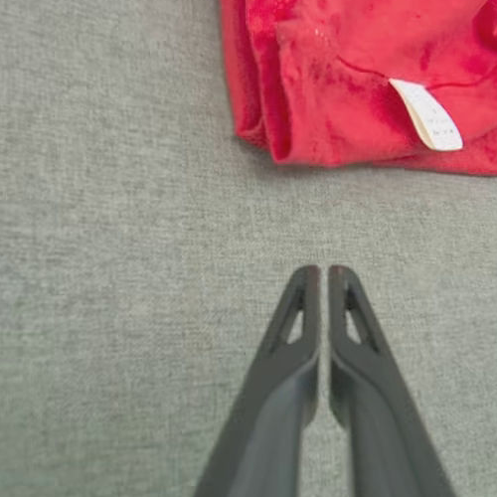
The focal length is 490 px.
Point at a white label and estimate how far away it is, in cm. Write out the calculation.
Position in the image: (434, 125)
Opposite edges: (411, 83), (448, 150)
Size in the image = √((448 - 411)² + (150 - 83)²) = 77 px
Real size ≈ 2.9 cm
Distance from the camera = focal length · real size / size in the image = 490 · 2.9 / 77 = 18.5 cm
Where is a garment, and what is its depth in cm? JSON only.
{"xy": [434, 24], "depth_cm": 18.7}
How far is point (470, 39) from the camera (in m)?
0.229
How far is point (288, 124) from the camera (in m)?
0.144
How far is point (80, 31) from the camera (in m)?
0.141
